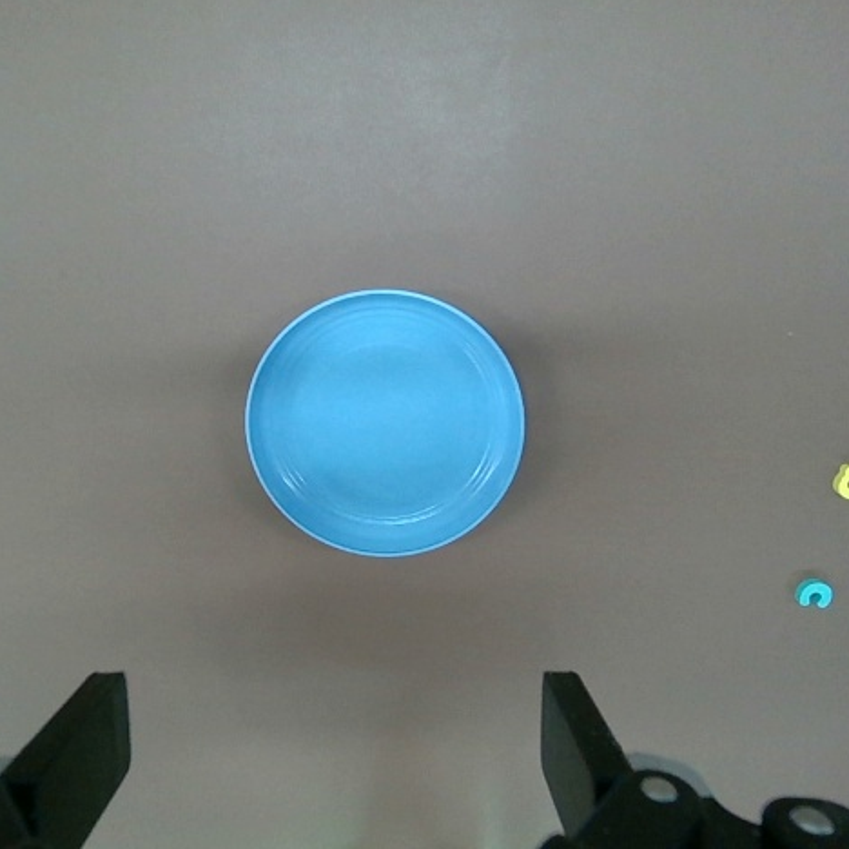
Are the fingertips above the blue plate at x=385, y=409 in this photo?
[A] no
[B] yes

A

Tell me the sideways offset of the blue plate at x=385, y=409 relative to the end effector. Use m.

right 0.013 m

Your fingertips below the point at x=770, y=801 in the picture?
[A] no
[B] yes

A

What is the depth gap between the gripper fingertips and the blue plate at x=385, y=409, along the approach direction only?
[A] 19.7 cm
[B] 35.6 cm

B

